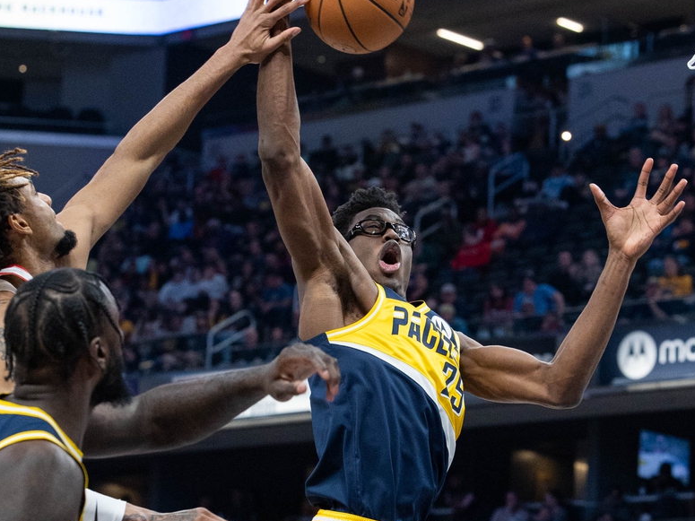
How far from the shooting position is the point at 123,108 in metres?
25.4

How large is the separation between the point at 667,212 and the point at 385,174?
15038mm

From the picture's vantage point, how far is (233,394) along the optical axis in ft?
9.17

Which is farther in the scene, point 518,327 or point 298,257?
point 518,327

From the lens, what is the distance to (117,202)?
14.4 feet

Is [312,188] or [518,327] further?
[518,327]

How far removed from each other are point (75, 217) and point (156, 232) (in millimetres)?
16603

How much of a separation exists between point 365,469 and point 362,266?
30.1 inches

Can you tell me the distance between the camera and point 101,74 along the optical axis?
85.8 ft

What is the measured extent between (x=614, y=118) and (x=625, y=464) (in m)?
5.73

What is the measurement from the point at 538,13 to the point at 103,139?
891 centimetres

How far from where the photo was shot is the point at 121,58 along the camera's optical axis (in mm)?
25540

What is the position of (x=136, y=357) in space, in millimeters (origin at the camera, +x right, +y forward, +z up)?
(-2772, 16005, -1274)

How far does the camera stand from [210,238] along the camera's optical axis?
19.8 m

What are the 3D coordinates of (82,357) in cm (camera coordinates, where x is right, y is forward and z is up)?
(-58, 267, -21)

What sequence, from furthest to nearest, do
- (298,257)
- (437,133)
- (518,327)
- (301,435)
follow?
(437,133) > (301,435) > (518,327) > (298,257)

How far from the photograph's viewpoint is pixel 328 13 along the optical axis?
173 inches

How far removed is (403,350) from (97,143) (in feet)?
68.5

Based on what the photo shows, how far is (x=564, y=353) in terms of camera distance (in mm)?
4446

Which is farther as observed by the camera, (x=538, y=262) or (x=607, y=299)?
(x=538, y=262)

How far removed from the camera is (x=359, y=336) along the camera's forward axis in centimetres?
413

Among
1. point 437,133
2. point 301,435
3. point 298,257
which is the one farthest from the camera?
point 437,133

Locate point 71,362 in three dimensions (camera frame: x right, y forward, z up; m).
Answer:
(-0.60, 2.65, -0.22)
